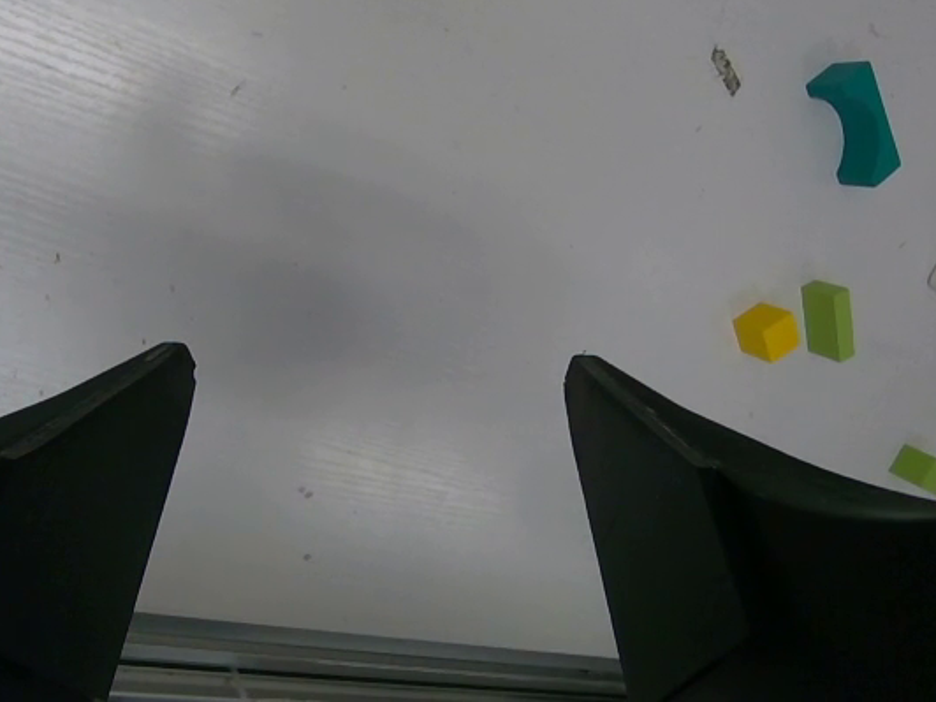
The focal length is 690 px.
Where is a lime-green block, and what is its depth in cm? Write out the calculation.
Location: (827, 305)
Opposite edges: (824, 282), (832, 358)
Apparent span = √((832 − 824)² + (358 − 282)²) = 76 px
Real span ≈ 5.2 cm
Distance = focal length × real span ÷ apparent span = 690 × 5.2 ÷ 76 = 47.2 cm
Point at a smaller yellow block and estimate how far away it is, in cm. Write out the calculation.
Location: (764, 328)
Opposite edges: (740, 348), (792, 317)
Apparent span = √((792 − 740)² + (348 − 317)²) = 61 px
Real span ≈ 3.6 cm
Distance = focal length × real span ÷ apparent span = 690 × 3.6 ÷ 61 = 40.7 cm
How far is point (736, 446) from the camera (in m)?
0.091
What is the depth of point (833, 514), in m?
0.061
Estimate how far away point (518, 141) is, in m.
0.366
